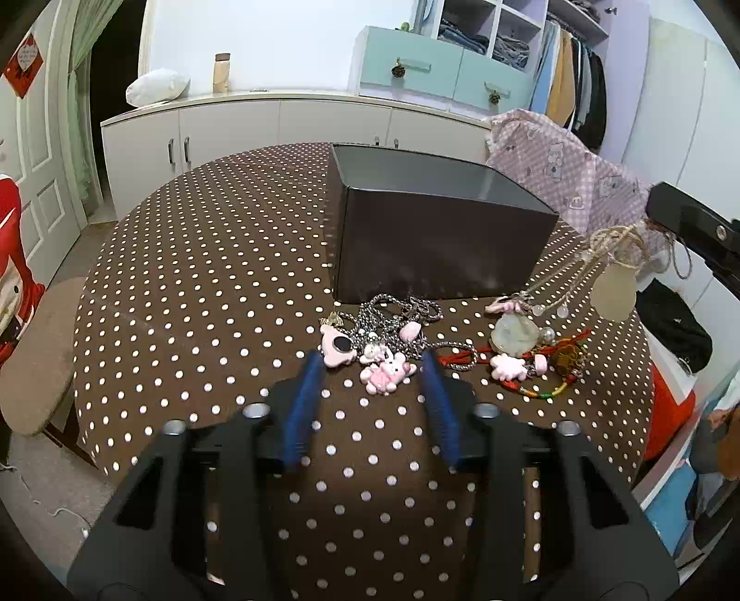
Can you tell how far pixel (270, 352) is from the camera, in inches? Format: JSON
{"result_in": 5.0}
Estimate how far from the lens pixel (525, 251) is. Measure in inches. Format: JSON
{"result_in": 6.6}
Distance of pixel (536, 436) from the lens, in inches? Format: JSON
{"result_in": 2.5}
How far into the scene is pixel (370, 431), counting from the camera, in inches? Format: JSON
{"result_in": 4.2}
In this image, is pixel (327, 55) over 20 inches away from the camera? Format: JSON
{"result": true}
